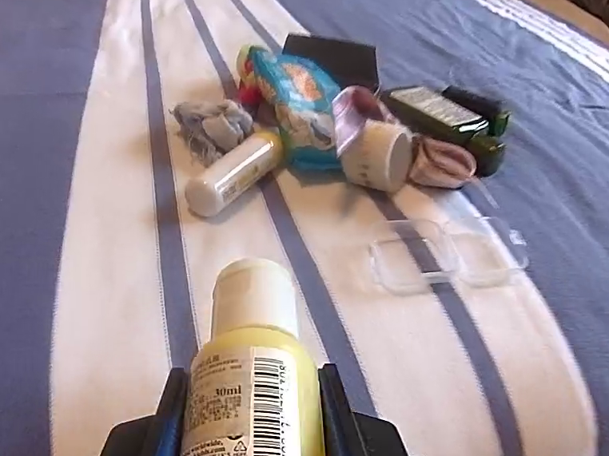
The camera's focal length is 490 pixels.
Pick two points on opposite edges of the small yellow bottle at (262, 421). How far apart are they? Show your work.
Real size ≈ 2.8 cm
Endpoints: (185, 421), (320, 421)
Apparent size = 320 - 185 = 135 px
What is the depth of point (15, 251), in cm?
20.0
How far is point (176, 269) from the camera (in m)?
0.198
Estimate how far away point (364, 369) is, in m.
0.167
